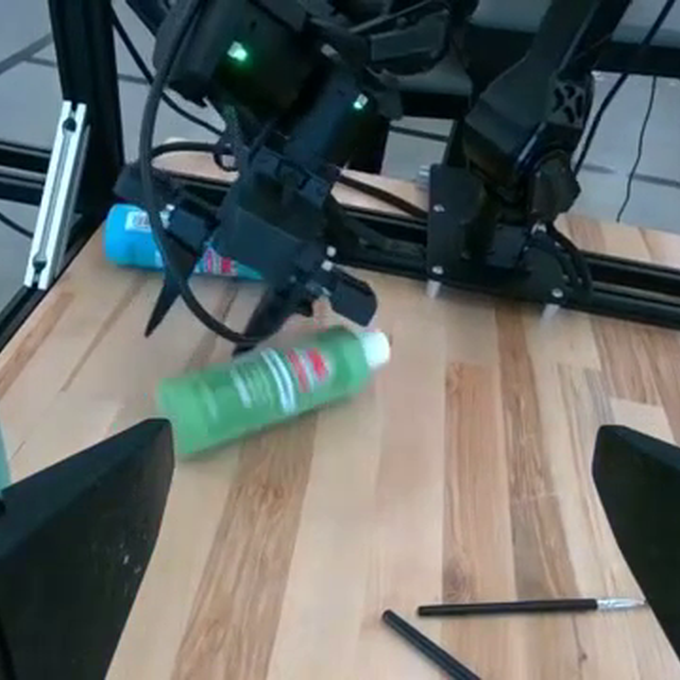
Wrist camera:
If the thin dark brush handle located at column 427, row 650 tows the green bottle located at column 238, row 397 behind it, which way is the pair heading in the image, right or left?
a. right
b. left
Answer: a. right
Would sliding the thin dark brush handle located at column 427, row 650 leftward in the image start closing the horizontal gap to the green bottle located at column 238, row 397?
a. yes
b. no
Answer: a. yes
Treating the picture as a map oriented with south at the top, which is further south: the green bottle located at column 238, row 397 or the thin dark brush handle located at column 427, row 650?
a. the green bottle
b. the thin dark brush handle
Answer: a. the green bottle
